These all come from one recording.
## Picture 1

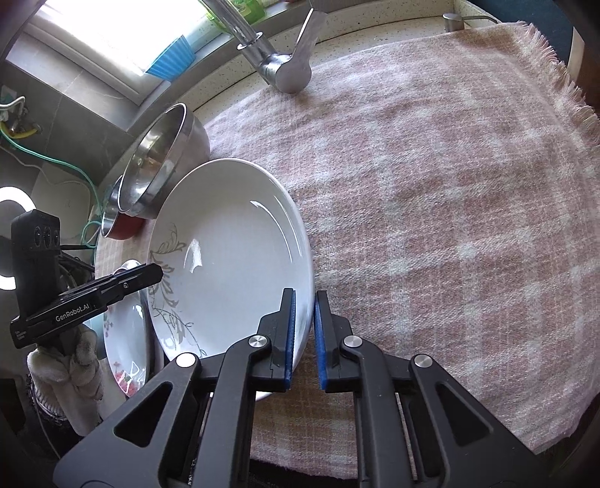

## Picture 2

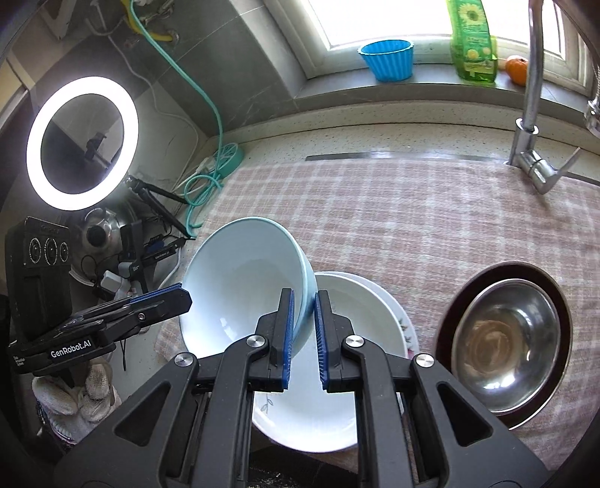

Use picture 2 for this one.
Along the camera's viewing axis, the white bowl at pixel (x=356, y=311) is 8in out.
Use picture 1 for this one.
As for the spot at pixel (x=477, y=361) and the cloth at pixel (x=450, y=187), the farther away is the cloth at pixel (x=450, y=187).
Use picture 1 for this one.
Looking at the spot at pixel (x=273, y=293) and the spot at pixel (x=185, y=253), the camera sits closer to the spot at pixel (x=273, y=293).
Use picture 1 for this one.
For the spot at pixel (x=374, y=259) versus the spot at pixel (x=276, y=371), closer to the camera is the spot at pixel (x=276, y=371).
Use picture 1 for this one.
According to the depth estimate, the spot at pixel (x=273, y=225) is 6in from the camera.
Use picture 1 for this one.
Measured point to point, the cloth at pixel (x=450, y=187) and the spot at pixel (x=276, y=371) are 6in apart.
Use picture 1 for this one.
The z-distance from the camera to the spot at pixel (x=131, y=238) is 13in.
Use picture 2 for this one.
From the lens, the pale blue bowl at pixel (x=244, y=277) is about 7in away.
